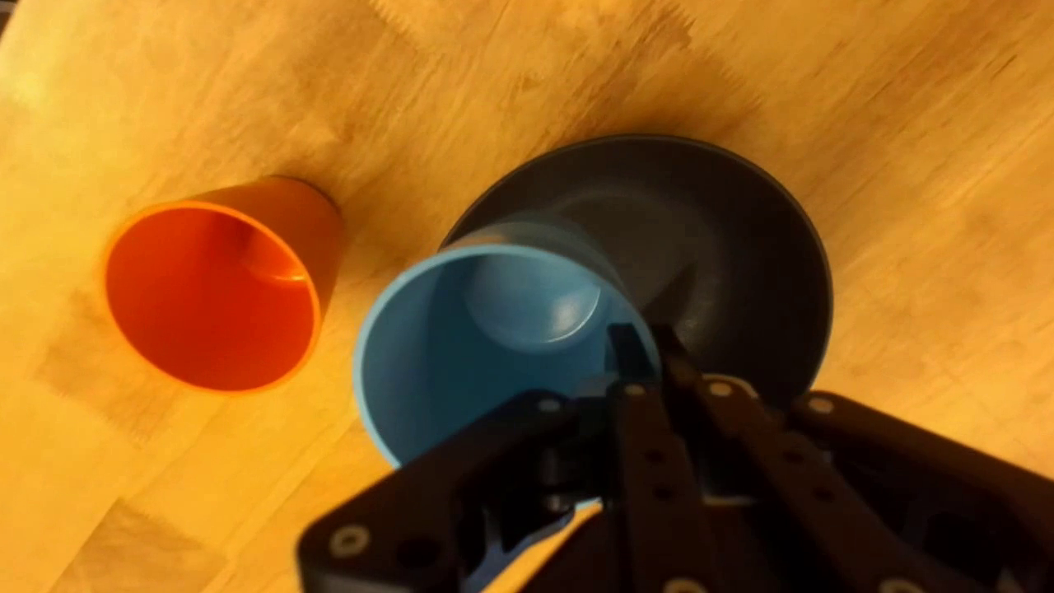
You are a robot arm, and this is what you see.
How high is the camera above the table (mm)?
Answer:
Roughly 284 mm.
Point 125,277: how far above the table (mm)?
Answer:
Roughly 75 mm.
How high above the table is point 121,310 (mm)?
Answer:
Roughly 80 mm.
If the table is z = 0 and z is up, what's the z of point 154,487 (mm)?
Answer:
Roughly 0 mm.
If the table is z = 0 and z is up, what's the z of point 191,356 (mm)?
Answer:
Roughly 71 mm.
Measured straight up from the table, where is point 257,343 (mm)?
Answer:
Roughly 54 mm.
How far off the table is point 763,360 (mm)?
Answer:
Roughly 41 mm.
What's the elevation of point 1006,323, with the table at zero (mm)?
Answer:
Roughly 0 mm.
